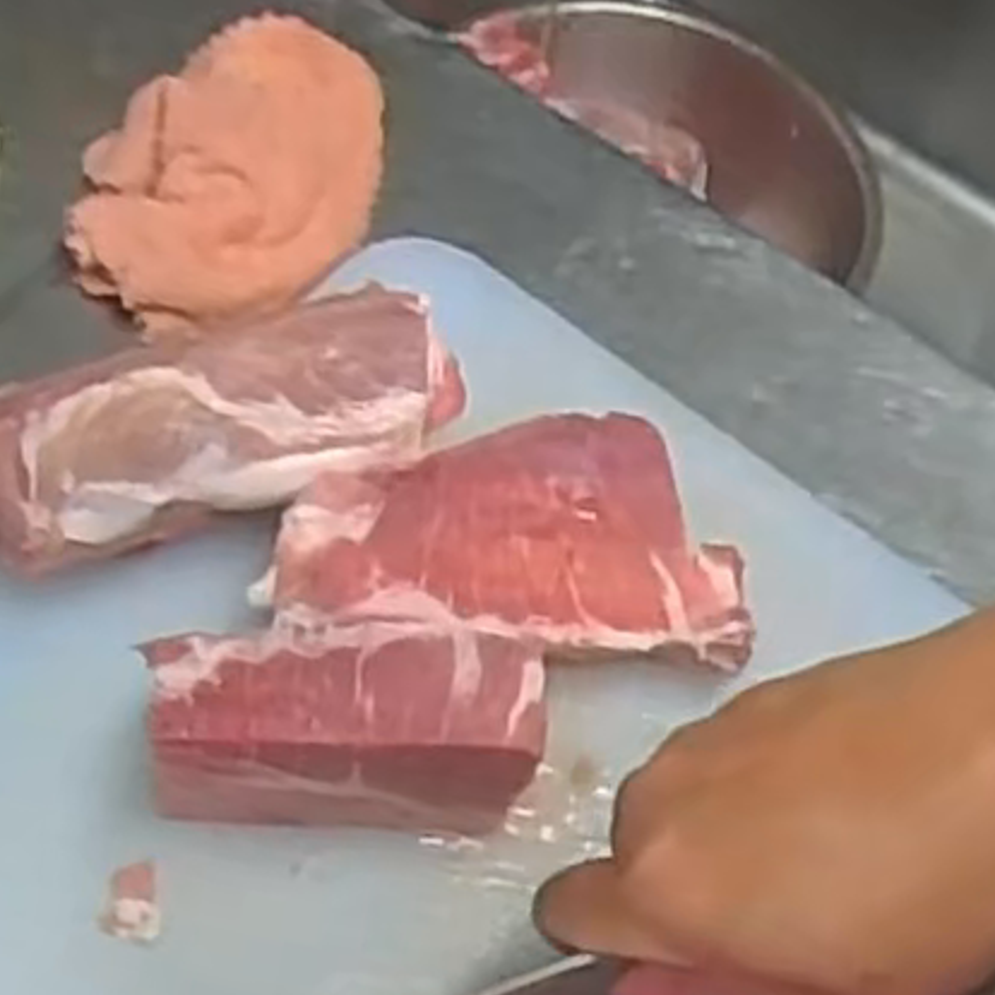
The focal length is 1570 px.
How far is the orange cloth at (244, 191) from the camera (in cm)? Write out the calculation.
Edge pixels: (82, 172), (383, 172)
True span ~ 12.4 cm
Span in pixels = 383 - 82 = 301 px
Distance = focal length * true span / span in pixels = 1570 * 12.4 / 301 = 64.7 cm
